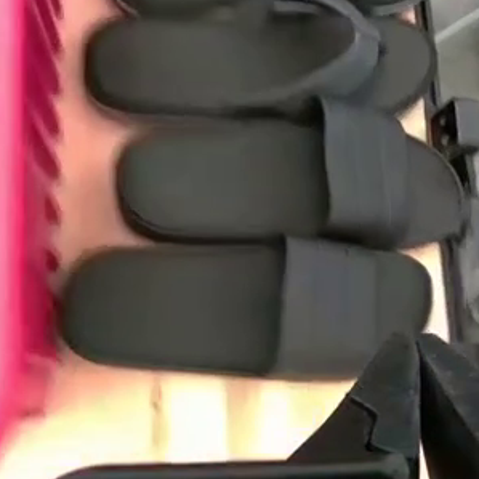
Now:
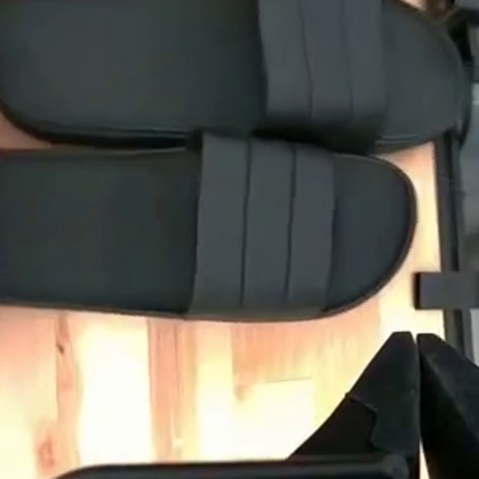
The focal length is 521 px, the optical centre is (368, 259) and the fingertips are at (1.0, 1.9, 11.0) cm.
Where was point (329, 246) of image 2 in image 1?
[373, 321]
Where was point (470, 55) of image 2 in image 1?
[467, 178]
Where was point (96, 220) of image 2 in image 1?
[201, 301]
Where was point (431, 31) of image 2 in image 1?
[439, 161]
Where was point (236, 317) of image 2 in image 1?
[301, 378]
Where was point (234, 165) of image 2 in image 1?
[308, 259]
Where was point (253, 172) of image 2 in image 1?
[320, 264]
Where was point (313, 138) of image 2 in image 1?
[357, 239]
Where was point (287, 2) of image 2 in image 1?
[344, 143]
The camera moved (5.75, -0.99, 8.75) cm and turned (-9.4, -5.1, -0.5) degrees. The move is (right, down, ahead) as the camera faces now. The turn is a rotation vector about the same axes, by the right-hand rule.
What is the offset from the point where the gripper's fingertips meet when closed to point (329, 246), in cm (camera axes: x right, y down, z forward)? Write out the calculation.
Same point in image 1: (373, 321)
Lens distortion: small
Without the rotation = (373, 321) rotated by (9.4, 5.1, 0.5) degrees = (419, 235)
Parallax in x = 419 − 329 = 90 px
Pixels from centre = 419 − 368 = 51 px
Depth = (focal length × move right − pixels from centre × move ahead) / parallax = (521 × 5.75 − 51 × 8.75) / 90 = (2995.75 − 446.25) / 90 = 2549.5 / 90 = 28.3 cm
Right of the camera = (x − centre x) × depth / focal length = (329 − 368) × 28.3 / 521 = -2.1 cm
Down from the camera = (y − centre y) × depth / focal length = (246 − 259) × 28.3 / 521 = -0.7 cm
From the fingertips = (right, down, depth) − fingertips = (-2.1, -0.7, 28.3) − (1.0, 1.9, 11.0) = (-3.1, -2.6, 17.3) cm
Would closing now pinch that exact spot? no
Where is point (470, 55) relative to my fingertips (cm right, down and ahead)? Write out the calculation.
Same point in image 1: (467, 178)
Lens distortion: small
Without the rotation = (467, 178) rotated by (9.4, 5.1, 0.5) degrees = (522, 86)
Parallax in x = 522 − 470 = 52 px
Pixels from centre = 522 − 368 = 154 px
Depth = (focal length × move right − pixels from centre × move ahead) / parallax = (521 × 5.75 − 154 × 8.75) / 52 = (2995.75 − 1347.5) / 52 = 1648.25 / 52 = 31.7 cm
Right of the camera = (x − centre x) × depth / focal length = (470 − 368) × 31.7 / 521 = 6.2 cm
Down from the camera = (y − centre y) × depth / focal length = (55 − 259) × 31.7 / 521 = -12.4 cm
From the fingertips = (right, down, depth) − fingertips = (6.2, -12.4, 31.7) − (1.0, 1.9, 11.0) = (5.2, -14.3, 20.7) cm
Would closing now pinch that exact spot? no
